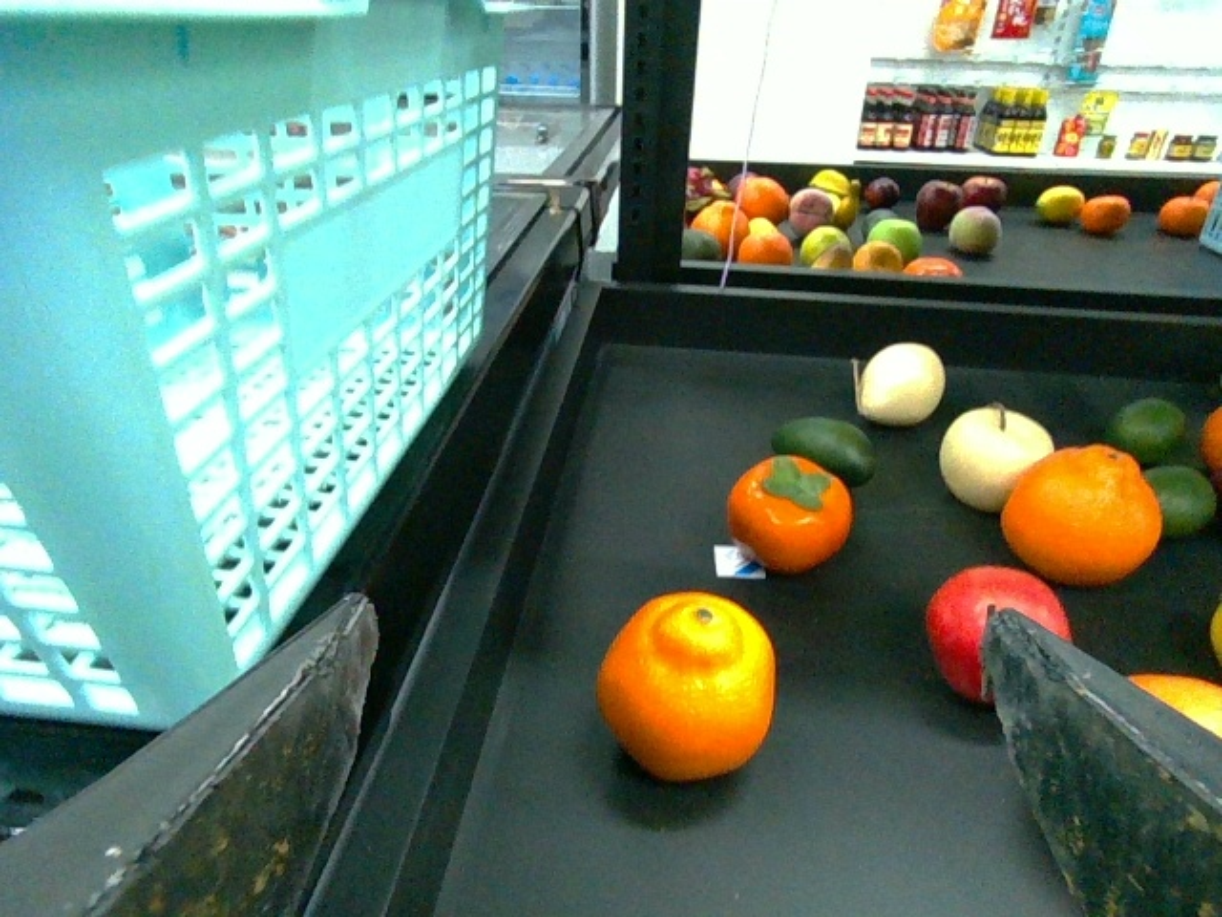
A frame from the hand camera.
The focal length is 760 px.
The true width of the orange is 10 centimetres.
Going straight from the teal basket located at [231, 346] to the orange located at [690, 684] covers 29 centimetres.
